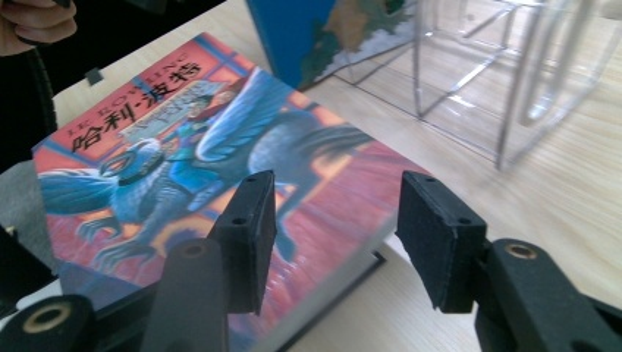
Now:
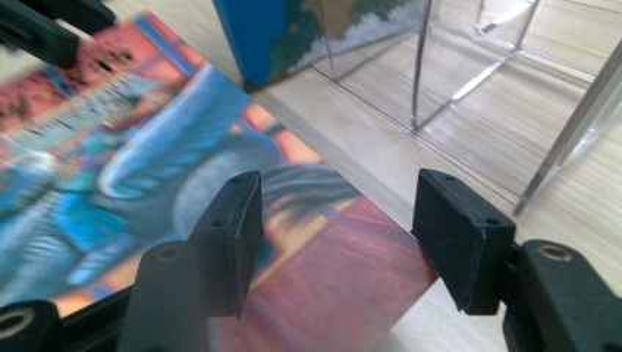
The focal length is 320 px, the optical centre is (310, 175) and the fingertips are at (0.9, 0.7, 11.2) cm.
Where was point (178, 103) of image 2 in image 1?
[240, 97]
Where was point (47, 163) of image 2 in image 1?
[157, 145]
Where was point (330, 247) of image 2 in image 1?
[355, 172]
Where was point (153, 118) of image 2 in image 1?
[224, 109]
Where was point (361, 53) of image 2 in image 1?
[374, 61]
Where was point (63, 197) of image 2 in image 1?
[174, 164]
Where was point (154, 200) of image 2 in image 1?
[234, 159]
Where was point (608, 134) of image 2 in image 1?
[577, 108]
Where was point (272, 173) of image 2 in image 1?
[313, 133]
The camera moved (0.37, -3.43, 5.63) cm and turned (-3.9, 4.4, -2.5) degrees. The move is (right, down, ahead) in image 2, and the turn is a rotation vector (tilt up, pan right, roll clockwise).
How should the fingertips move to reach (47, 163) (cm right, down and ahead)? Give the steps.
Same point in image 1: (157, 145)
Lens distortion: small
Without the rotation = (157, 145) rotated by (3.9, -4.4, 2.5) degrees = (126, 114)
Parallax in x = 126 - 47 = 79 px
Pixels from centre = 126 - 310 = -184 px
Depth = (focal length × move right - pixels from centre × move ahead) / parallax = (320 × 0.37 - (-184) × 5.63) / 79 = (118.4 - (-1035.92)) / 79 = 1154.32 / 79 = 14.6 cm
Right of the camera = (x - centre x) × depth / focal length = (47 - 310) × 14.6 / 320 = -12.0 cm
Down from the camera = (y - centre y) × depth / focal length = (163 - 175) × 14.6 / 320 = -0.5 cm
From the fingertips = (right, down, depth) - fingertips = (-12.0, -0.5, 14.6) - (0.9, 0.7, 11.2) = (-12.9, -1.2, 3.4) cm
Would closing now pinch that exact spot? no
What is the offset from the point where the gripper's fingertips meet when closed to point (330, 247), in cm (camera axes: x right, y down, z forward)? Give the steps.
Same point in image 1: (355, 172)
Lens distortion: small
Without the rotation = (355, 172) rotated by (3.9, -4.4, 2.5) degrees = (331, 152)
Parallax in y = 152 - 247 = -95 px
Pixels from centre = 152 - 175 = -23 px
Depth = (focal length × move down - pixels from centre × move ahead) / parallax = (320 × (-3.43) - (-23) × 5.63) / (-95) = (-1097.6 - (-129.49)) / (-95) = -968.11 / (-95) = 10.2 cm
Right of the camera = (x - centre x) × depth / focal length = (330 - 310) × 10.2 / 320 = 0.6 cm
Down from the camera = (y - centre y) × depth / focal length = (247 - 175) × 10.2 / 320 = 2.3 cm
From the fingertips = (right, down, depth) - fingertips = (0.6, 2.3, 10.2) - (0.9, 0.7, 11.2) = (-0.3, 1.6, -1.0) cm
Would closing now pinch that exact spot? maybe
